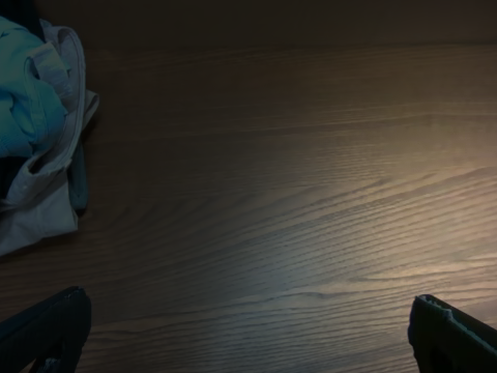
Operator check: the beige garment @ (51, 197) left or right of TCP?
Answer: Left
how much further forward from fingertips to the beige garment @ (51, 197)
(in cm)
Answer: Approximately 20.3 cm
